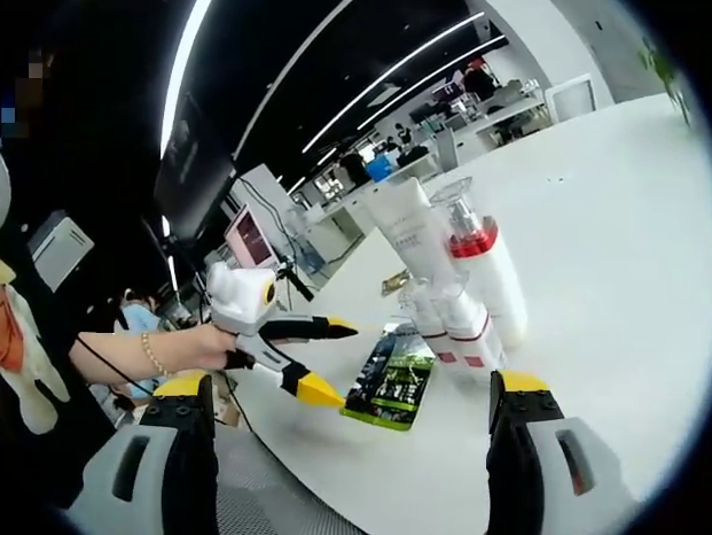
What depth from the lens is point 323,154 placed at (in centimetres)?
491.4

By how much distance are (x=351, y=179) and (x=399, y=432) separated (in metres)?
4.655

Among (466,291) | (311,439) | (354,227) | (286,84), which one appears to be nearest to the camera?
(466,291)

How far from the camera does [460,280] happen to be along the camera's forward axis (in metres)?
0.153

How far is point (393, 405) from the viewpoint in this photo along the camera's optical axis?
0.779 ft

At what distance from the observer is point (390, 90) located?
4.220 meters

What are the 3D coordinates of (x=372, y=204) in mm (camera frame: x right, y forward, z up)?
(14, 211, 56)

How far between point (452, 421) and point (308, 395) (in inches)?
5.56

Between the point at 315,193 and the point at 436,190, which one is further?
the point at 315,193

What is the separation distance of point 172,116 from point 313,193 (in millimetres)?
3775

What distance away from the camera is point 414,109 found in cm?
431.5

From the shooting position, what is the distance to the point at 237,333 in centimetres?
24.9

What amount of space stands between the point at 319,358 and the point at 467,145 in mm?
2271

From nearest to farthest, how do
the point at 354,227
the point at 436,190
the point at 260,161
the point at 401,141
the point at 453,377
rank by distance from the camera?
the point at 453,377
the point at 436,190
the point at 354,227
the point at 260,161
the point at 401,141

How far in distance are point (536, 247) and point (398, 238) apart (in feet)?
0.767

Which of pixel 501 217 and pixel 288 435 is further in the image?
pixel 501 217

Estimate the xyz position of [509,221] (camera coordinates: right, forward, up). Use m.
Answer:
(0.287, 0.381, 0.087)

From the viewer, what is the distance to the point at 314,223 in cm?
371.7

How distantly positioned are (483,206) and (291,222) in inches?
147.31

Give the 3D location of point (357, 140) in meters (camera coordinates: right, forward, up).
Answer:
(0.038, 4.807, 2.779)

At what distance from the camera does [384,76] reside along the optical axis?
3.551 m

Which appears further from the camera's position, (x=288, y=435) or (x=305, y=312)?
(x=305, y=312)

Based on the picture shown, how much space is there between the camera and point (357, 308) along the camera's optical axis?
20.09 inches
